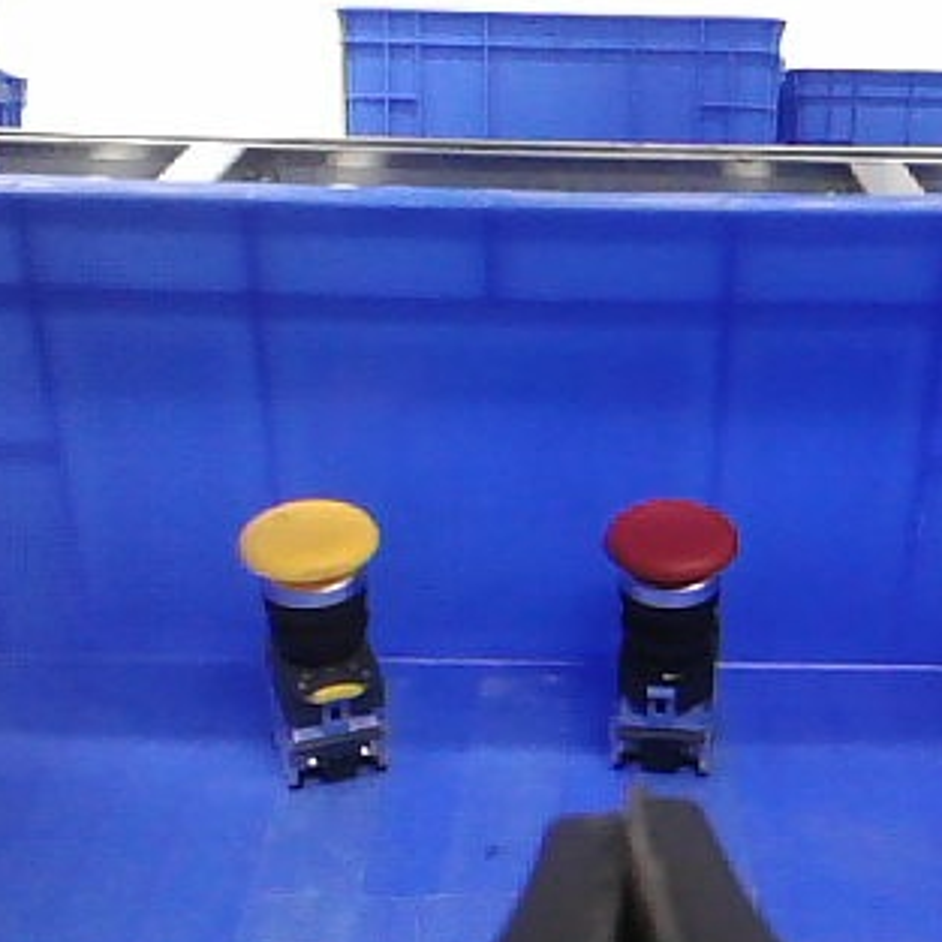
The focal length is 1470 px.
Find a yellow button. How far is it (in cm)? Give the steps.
Position in the image: (317, 540)
Opposite edges: (239, 544), (377, 544)
Size in the image = 377 − 239 = 138 px
Actual size ≈ 3.7 cm
Depth = focal length × actual size / size in the image = 1470 × 3.7 / 138 = 39.4 cm
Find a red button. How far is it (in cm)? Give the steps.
Position in the image: (663, 540)
Opposite edges: (606, 544), (738, 544)
Size in the image = 738 − 606 = 132 px
Actual size ≈ 3.6 cm
Depth = focal length × actual size / size in the image = 1470 × 3.6 / 132 = 40.1 cm
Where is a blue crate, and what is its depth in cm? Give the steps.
Position in the image: (431, 73)
Opposite edges: (346, 72), (776, 81)
Size in the image = √((776 − 346)² + (81 − 72)²) = 430 px
Actual size ≈ 31.9 cm
Depth = focal length × actual size / size in the image = 1470 × 31.9 / 430 = 109.1 cm
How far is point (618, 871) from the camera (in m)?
0.10
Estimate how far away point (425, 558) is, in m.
0.45
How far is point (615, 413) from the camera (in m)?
0.43
